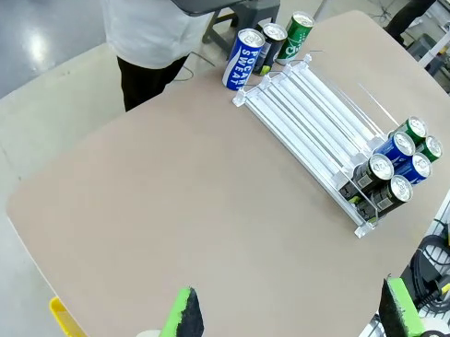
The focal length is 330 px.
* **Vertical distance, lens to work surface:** 0.527 m.
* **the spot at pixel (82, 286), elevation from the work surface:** 0.000 m.
